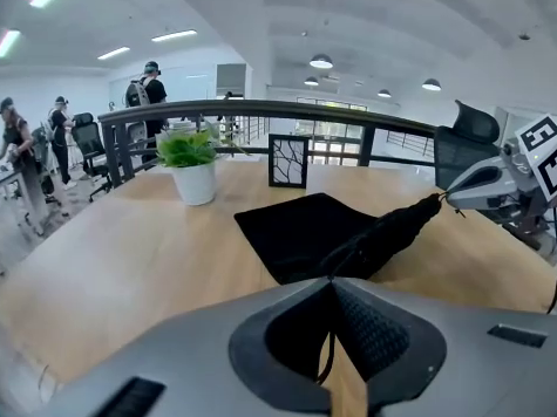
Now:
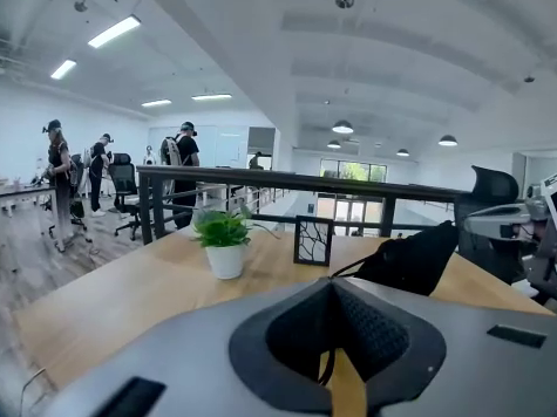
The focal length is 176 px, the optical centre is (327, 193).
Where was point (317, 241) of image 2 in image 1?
[292, 162]
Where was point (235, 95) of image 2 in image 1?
[200, 30]
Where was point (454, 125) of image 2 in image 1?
[440, 70]
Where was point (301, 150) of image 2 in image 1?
[276, 88]
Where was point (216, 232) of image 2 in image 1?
[180, 151]
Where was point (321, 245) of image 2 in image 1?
[297, 165]
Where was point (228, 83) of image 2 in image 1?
[192, 17]
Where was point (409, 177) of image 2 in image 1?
hidden
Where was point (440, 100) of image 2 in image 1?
[428, 42]
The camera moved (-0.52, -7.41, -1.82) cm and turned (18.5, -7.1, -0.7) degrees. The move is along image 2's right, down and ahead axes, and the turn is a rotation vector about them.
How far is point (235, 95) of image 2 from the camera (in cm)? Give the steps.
Match in image 1: (200, 30)
Lens distortion: too large to triangulate
Depth by eye ≈ 395.0 cm
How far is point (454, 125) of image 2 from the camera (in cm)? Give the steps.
Match in image 1: (440, 70)
Lens distortion: too large to triangulate
Depth by eye ≈ 477.1 cm
